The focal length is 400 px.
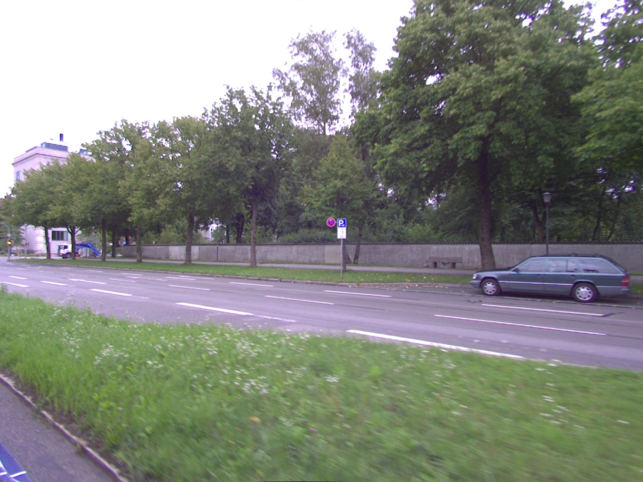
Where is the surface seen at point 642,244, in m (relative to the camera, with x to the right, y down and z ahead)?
(18.24, 0.20, 23.69)

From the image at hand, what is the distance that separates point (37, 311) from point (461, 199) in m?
34.3

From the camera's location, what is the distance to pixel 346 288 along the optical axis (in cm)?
1759

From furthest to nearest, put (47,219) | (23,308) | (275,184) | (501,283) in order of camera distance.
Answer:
1. (47,219)
2. (275,184)
3. (501,283)
4. (23,308)

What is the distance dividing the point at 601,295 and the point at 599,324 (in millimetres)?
5324

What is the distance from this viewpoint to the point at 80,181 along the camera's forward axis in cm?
4031

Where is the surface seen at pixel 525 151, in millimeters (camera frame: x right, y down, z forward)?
(7642, -3286, 15443)

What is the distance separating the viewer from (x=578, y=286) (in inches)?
511

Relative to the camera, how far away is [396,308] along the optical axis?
10.7 m

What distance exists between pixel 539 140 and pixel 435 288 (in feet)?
21.8

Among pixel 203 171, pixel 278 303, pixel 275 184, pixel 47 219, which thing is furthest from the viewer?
pixel 47 219

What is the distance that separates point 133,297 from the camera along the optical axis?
12.7m

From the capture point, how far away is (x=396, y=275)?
70.8ft

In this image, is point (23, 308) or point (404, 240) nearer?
point (23, 308)

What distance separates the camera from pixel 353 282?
1860 centimetres

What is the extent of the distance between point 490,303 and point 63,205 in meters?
43.3

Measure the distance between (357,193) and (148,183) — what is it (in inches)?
648

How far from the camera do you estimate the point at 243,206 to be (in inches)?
1374

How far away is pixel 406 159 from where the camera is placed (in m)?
16.7

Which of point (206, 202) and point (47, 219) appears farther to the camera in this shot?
point (47, 219)

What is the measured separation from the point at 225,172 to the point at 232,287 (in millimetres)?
13092

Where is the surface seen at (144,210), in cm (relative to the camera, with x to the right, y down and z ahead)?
(-1551, -260, 3452)

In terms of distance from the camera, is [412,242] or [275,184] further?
[412,242]
